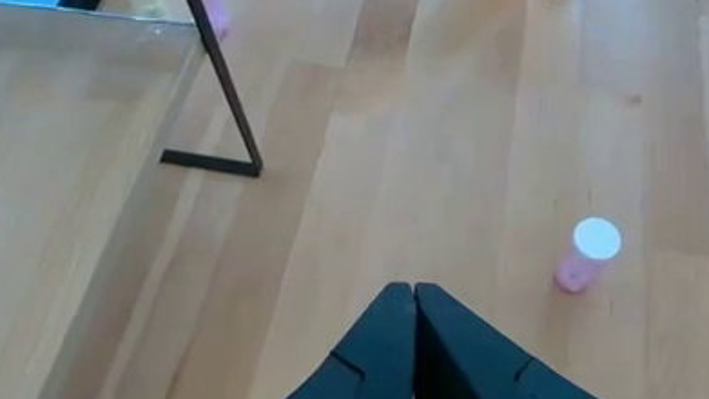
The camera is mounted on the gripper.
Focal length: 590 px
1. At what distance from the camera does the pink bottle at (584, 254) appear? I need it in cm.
33.0 cm
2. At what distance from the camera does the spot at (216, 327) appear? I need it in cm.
38.6 cm
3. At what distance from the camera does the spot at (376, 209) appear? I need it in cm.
42.2 cm
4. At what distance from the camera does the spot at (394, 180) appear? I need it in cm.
43.2 cm
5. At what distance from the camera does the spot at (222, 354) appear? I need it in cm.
37.7 cm
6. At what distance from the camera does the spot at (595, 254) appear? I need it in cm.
32.7 cm
